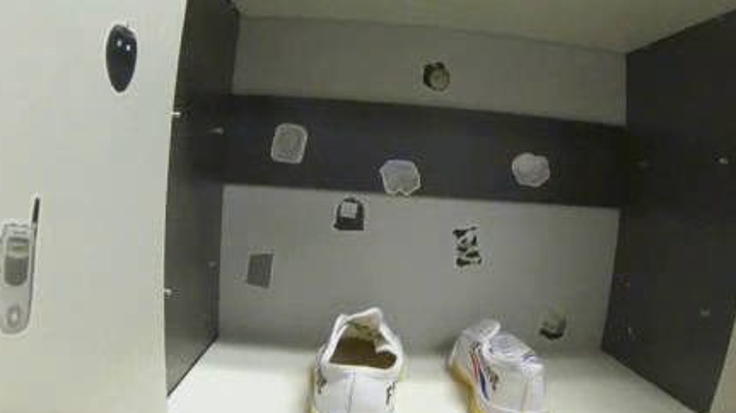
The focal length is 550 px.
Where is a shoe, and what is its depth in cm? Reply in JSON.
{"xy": [361, 412], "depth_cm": 38.7}
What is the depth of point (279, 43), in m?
0.659
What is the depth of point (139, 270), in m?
0.330
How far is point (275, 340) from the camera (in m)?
0.643
